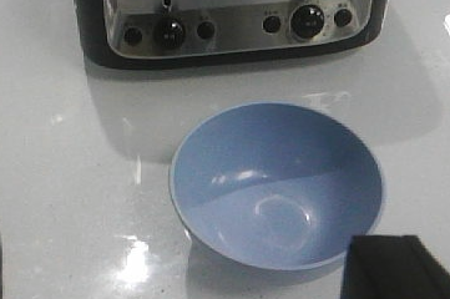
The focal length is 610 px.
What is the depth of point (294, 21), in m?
0.502
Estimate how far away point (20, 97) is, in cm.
52.7
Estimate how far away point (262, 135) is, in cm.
43.7
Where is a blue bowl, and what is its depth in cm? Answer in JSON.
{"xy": [274, 183], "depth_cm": 44.1}
